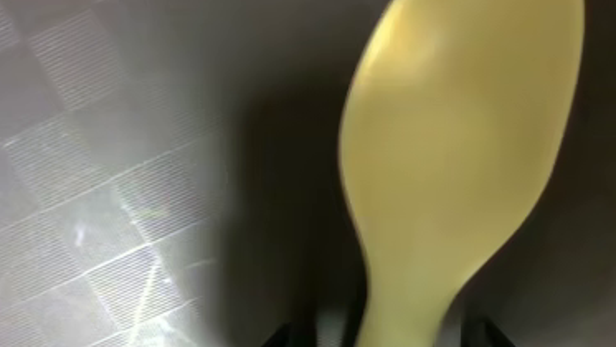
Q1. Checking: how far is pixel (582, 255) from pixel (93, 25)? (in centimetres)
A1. Approximately 9.1 centimetres.

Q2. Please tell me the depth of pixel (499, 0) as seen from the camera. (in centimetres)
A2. Its depth is about 7.7 centimetres.

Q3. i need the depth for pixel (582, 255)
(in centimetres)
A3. Pixel (582, 255) sits about 9.2 centimetres away.

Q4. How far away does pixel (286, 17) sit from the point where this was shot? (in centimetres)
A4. Depth: 8.5 centimetres.

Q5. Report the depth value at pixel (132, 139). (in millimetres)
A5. I'd estimate 92 millimetres.

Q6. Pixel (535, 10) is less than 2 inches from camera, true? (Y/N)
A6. N.

